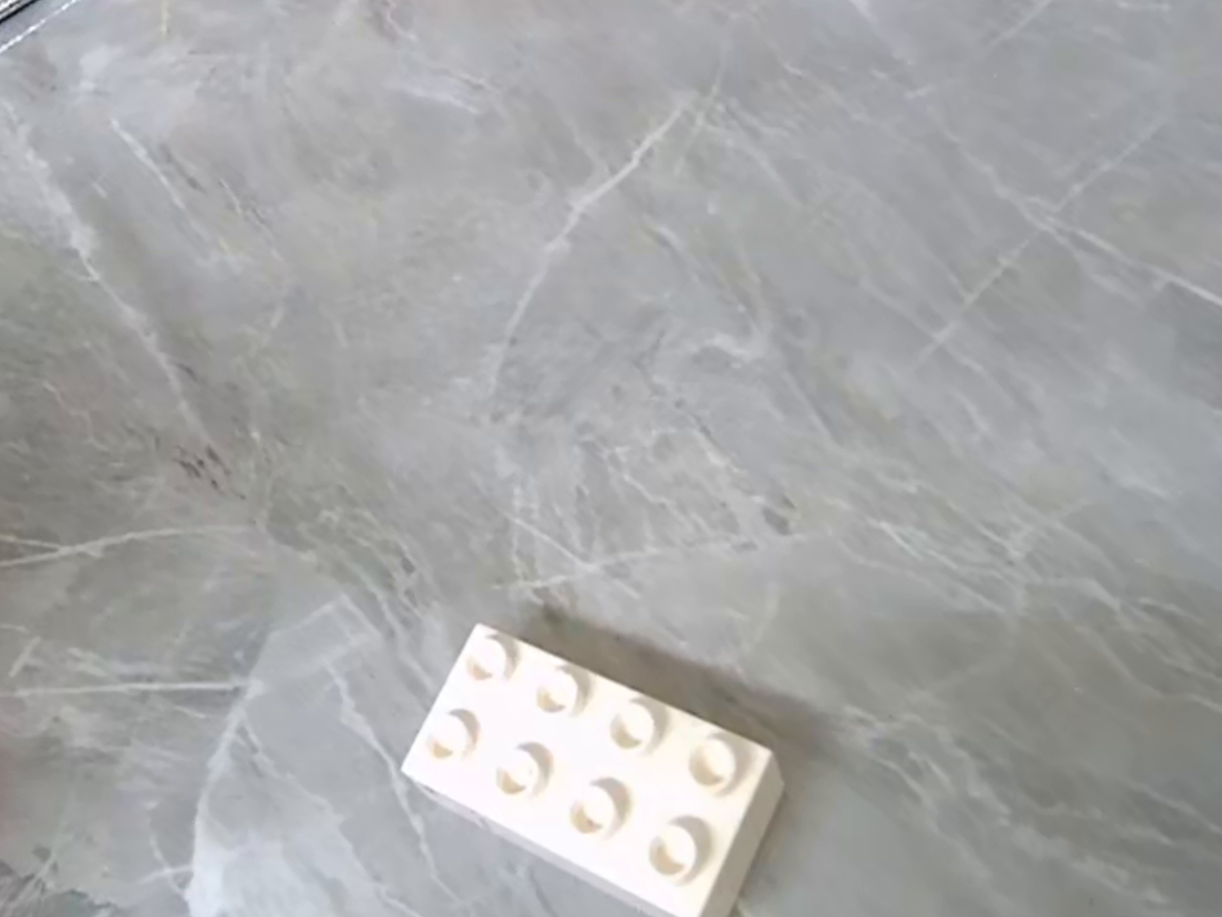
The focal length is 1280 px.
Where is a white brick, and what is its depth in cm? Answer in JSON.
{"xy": [595, 773], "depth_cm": 23.3}
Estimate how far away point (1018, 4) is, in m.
0.307
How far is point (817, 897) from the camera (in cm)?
23.1
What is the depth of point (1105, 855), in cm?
21.8
